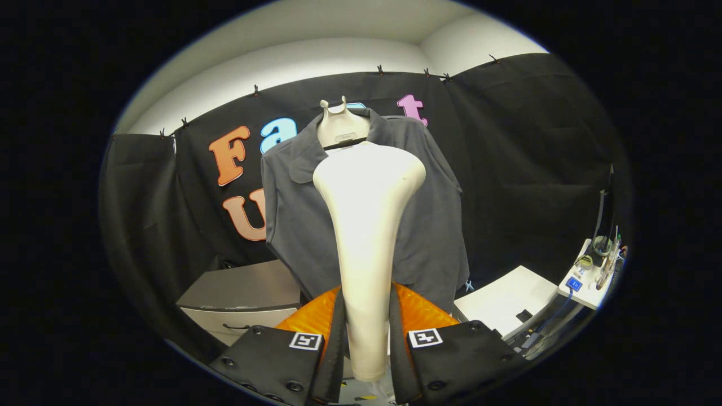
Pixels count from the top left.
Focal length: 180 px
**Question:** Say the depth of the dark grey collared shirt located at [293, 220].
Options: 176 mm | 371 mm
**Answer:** 371 mm

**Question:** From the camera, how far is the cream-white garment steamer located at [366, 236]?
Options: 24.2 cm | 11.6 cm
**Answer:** 11.6 cm

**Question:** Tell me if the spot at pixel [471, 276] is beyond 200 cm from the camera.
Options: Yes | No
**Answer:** No

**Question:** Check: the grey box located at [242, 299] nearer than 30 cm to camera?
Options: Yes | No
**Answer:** No

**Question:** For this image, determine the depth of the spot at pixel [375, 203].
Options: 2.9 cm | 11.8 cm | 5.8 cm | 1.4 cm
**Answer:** 11.8 cm

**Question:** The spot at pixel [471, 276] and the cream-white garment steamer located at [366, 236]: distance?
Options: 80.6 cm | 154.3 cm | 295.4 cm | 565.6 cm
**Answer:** 154.3 cm

